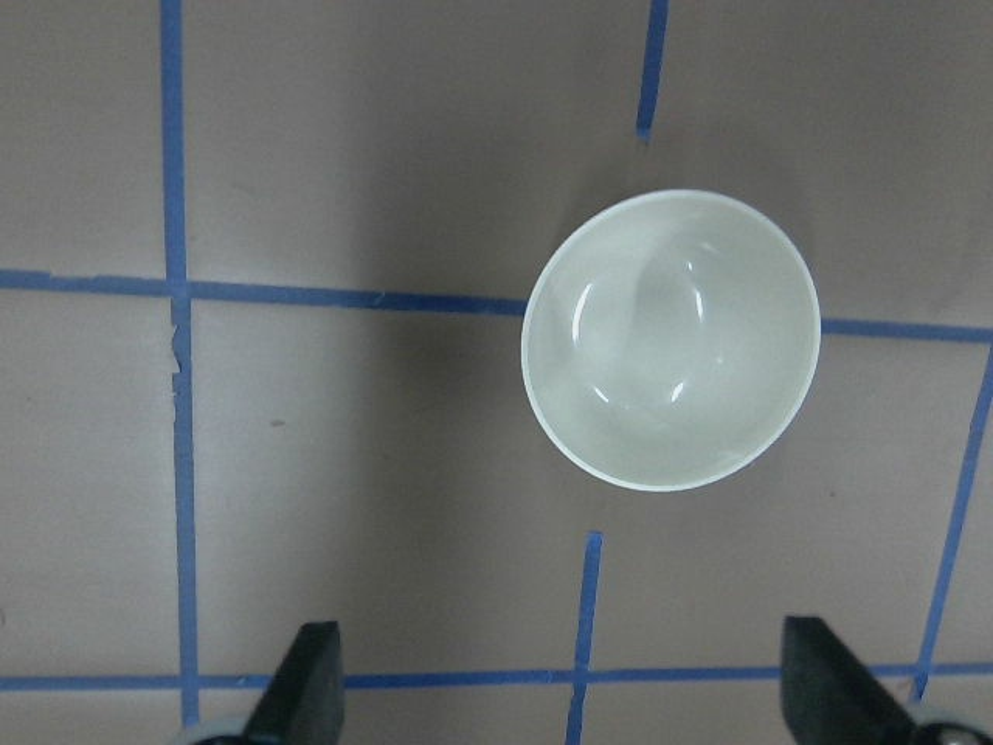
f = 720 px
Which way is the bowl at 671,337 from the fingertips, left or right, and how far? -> Best guess: 9.4 cm to the right.
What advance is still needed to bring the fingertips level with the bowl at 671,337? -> Still 29.4 cm.
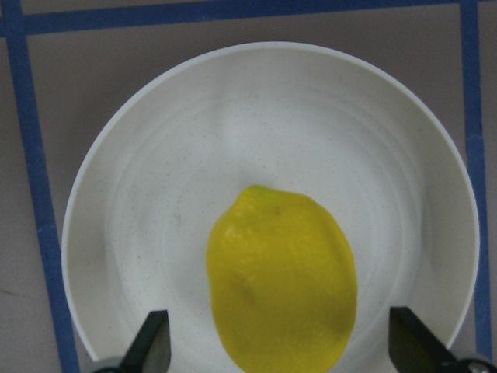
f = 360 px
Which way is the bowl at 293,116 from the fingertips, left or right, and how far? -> Best guess: 1.0 cm to the right.
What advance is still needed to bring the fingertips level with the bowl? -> Still 3.3 cm.
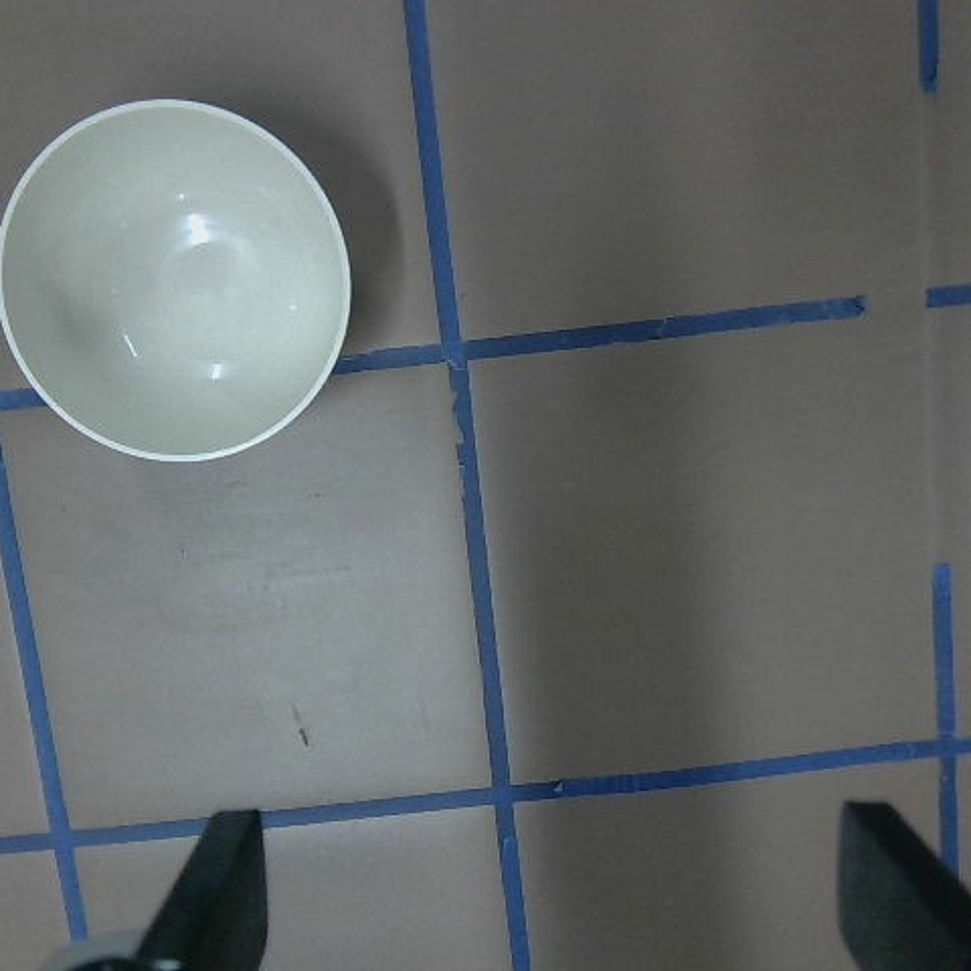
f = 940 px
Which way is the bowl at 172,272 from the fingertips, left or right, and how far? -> Best guess: 16.2 cm to the left.
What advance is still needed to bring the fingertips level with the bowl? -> Still 32.0 cm.
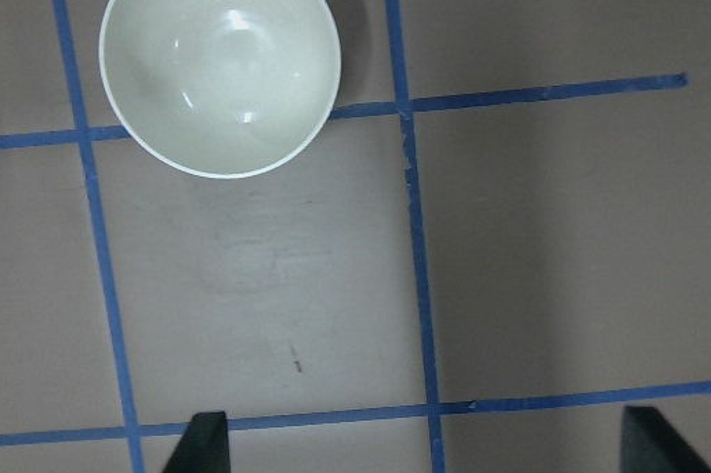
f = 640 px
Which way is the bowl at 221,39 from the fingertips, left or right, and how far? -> Best guess: 11.4 cm to the left.
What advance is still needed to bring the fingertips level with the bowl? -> Still 28.9 cm.
